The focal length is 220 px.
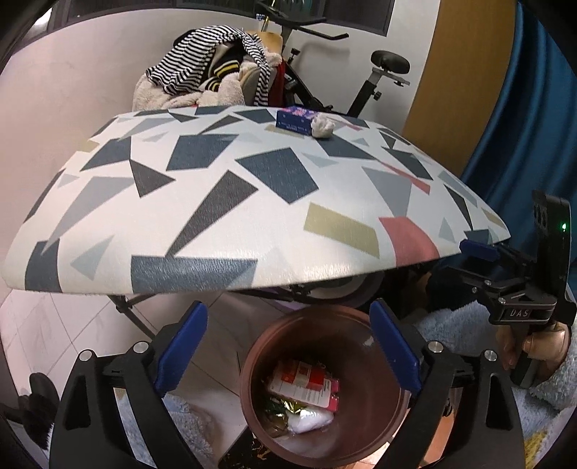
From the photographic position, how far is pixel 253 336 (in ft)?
1.98

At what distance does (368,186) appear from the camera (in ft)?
1.04

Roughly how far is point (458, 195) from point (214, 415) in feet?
2.64

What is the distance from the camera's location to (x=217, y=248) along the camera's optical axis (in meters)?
0.19

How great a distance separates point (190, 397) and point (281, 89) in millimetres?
1276

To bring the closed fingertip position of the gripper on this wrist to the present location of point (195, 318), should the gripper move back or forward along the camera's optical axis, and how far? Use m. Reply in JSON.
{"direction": "back", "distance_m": 0.036}

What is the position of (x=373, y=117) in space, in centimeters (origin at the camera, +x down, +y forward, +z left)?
(-77.5, 116.8, -54.6)

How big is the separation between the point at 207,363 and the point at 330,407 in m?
0.35

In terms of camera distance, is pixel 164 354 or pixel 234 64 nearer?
pixel 164 354

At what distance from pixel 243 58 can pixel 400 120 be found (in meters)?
0.97

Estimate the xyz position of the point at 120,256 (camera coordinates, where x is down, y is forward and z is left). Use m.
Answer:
(0.016, 0.166, 0.157)

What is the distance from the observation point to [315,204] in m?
0.26

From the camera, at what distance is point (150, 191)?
235 mm

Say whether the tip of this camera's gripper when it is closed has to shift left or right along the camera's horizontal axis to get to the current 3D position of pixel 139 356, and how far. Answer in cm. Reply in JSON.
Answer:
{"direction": "left", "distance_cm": 5.5}

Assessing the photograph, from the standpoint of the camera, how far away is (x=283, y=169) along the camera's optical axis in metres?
0.31

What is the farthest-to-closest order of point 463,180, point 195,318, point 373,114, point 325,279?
point 373,114, point 463,180, point 325,279, point 195,318

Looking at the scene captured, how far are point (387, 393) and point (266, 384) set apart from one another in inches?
9.39

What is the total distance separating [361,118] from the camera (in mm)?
1212

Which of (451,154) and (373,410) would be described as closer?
(373,410)

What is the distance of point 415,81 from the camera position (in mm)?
888

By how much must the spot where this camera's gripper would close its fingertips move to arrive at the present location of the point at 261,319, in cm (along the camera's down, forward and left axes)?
(20.9, 51.5, 7.9)

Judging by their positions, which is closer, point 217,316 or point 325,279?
point 325,279

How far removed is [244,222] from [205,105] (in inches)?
27.56

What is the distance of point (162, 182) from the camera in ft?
0.82

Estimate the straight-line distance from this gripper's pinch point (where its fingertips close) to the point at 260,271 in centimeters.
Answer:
6.4

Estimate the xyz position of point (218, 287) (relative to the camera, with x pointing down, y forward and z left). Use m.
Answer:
(0.039, 0.176, 0.057)

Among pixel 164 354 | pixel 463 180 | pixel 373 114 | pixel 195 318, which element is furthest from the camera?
pixel 373 114
